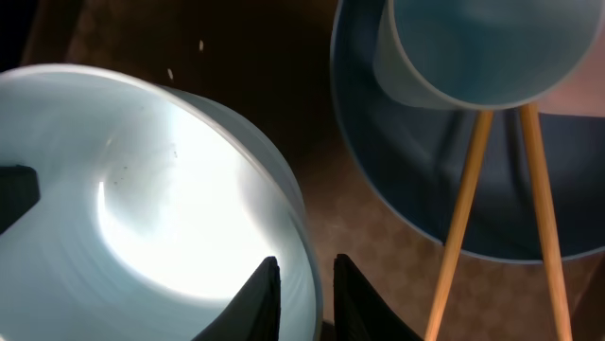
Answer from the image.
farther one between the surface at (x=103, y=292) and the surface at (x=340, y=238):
surface at (x=340, y=238)
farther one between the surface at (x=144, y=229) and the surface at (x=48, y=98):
surface at (x=144, y=229)
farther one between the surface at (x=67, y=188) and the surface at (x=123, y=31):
surface at (x=123, y=31)
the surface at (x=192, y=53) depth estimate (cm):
19.8
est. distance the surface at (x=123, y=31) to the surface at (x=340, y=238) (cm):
19.7
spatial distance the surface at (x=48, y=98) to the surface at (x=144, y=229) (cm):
6.5
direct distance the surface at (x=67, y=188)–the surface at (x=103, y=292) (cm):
4.5
